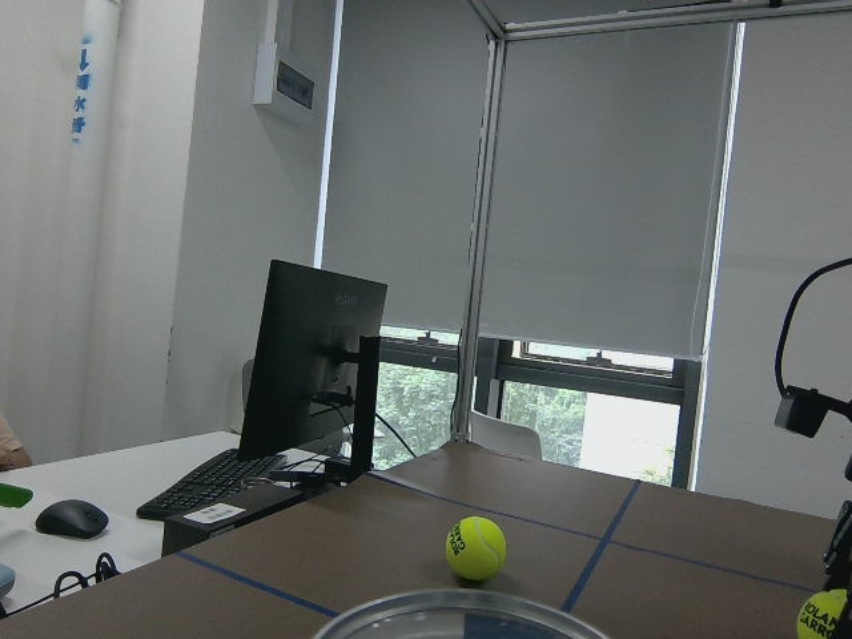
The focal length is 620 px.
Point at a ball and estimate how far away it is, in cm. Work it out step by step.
Location: (474, 539)
Edges: (475, 517), (475, 579)
Span in pixels = 579 − 517 = 62 px
Physical span ≈ 6.5 cm
Distance = focal length × physical span / span in pixels = 620 × 6.5 / 62 = 65.0 cm
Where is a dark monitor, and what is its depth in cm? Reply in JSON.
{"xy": [309, 393], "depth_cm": 109.6}
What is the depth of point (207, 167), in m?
2.227
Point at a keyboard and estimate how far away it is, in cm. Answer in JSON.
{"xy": [220, 475], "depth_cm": 123.5}
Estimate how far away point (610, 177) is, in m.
2.395
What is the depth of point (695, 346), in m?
2.268
